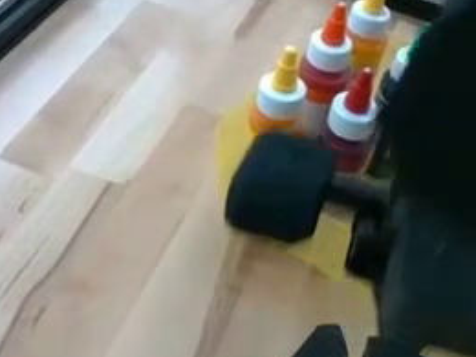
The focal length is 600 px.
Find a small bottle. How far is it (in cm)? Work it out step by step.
Position in the image: (275, 110)
Endpoints: (259, 86), (305, 99)
Apparent span = sqrt((305 - 259)^2 + (99 - 86)^2) = 48 px
Physical span: about 2.7 cm
Depth = focal length * physical span / apparent span = 600 * 2.7 / 48 = 33.8 cm
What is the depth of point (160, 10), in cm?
51.9
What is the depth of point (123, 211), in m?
0.384
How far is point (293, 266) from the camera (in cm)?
38.4
